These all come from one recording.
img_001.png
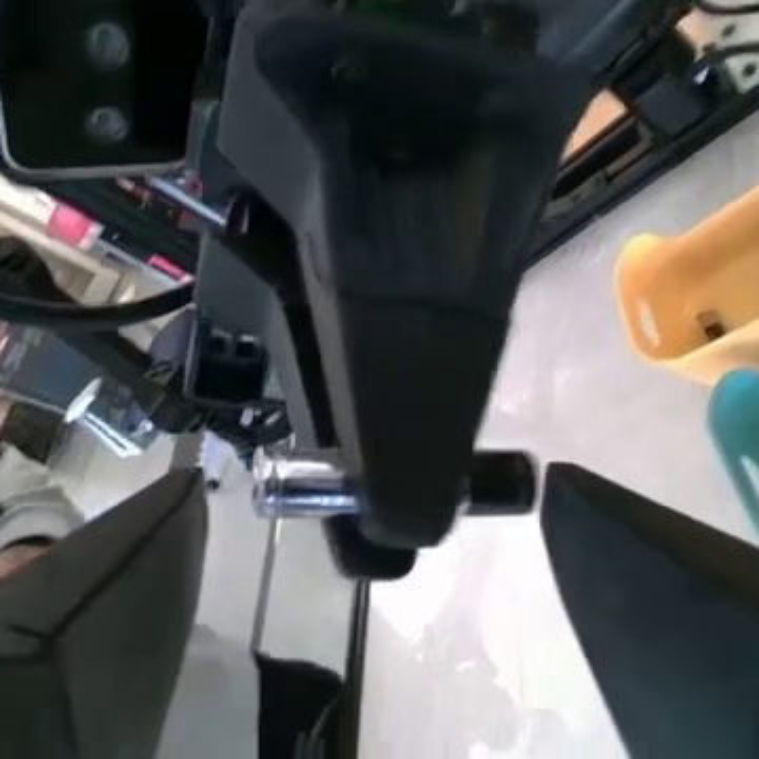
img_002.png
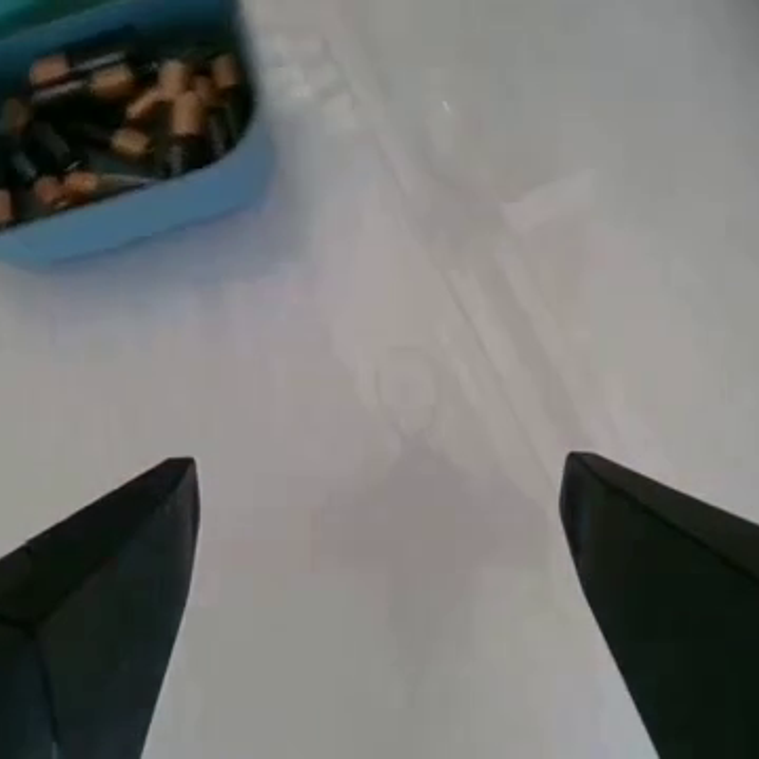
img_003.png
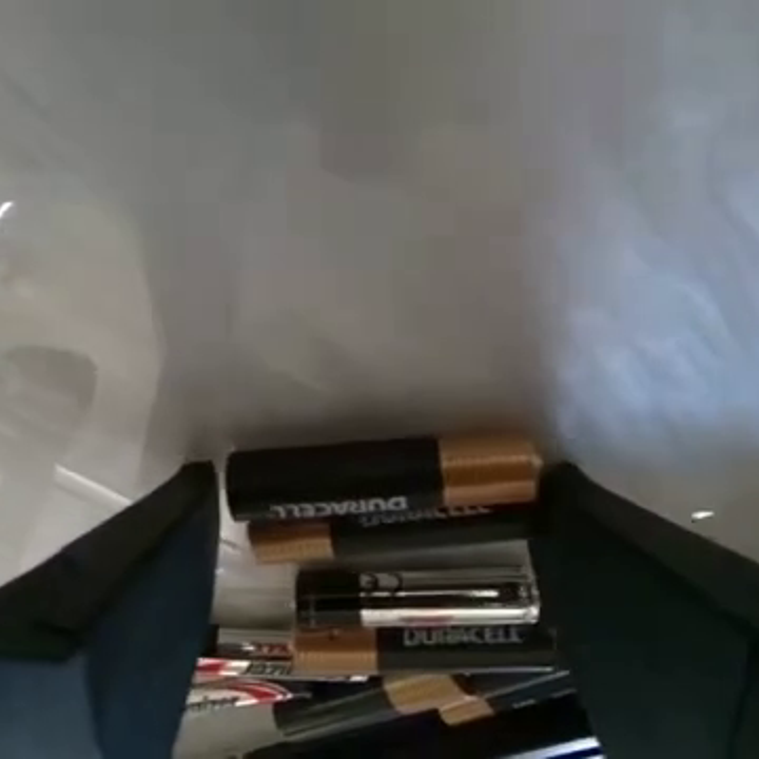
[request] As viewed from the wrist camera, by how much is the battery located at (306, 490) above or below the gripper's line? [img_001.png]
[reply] 0.4 cm up
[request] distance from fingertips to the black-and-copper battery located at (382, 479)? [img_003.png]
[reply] Around 1.7 cm
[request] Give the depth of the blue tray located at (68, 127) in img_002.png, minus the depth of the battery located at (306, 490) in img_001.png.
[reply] 21.6 cm
